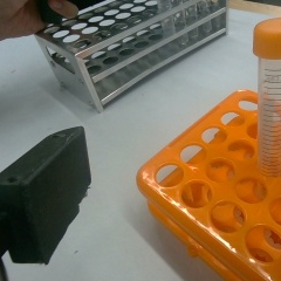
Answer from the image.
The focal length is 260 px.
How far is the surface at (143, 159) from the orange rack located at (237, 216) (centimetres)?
~11.8 cm.

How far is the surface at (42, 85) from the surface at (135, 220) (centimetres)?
~26.1 cm.

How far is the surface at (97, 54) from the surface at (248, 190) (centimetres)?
~24.5 cm.

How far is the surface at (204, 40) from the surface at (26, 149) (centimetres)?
~26.9 cm.

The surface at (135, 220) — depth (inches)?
~7.7 in.

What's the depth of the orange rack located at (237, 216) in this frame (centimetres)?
~13.4 cm.

